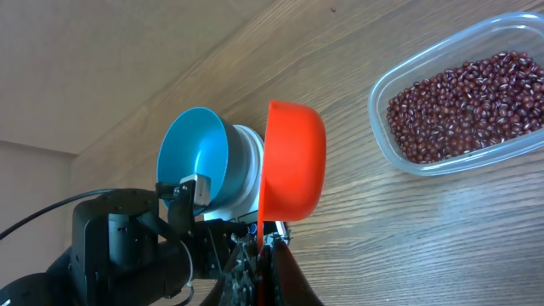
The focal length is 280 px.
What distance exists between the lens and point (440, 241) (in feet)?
0.962

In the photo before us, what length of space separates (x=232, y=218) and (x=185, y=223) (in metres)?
0.120

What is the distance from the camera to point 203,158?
484 mm

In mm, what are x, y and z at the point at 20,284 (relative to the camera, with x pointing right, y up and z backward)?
(-213, -113, -235)

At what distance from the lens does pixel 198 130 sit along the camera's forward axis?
0.464 m

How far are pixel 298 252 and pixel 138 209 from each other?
0.755 feet

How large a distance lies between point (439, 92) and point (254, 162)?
0.827 ft

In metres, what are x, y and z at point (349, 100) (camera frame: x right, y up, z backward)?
(0.112, 0.072, -0.387)

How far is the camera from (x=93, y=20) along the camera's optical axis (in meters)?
0.494

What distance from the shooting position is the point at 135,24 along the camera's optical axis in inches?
20.31

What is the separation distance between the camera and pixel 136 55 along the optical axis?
585mm

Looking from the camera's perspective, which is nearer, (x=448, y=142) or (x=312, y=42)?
(x=448, y=142)

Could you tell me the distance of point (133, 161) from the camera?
28.19 inches

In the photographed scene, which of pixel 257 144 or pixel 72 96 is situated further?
pixel 72 96

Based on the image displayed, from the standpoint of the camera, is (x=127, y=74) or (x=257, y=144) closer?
(x=257, y=144)

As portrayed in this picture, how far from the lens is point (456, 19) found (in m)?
0.324

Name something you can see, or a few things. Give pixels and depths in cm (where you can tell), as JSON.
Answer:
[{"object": "beans", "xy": [467, 100], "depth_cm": 26.7}, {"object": "orange scoop", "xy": [292, 161]}, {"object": "clear tub", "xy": [379, 127]}]

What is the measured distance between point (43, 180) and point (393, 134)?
3.473ft
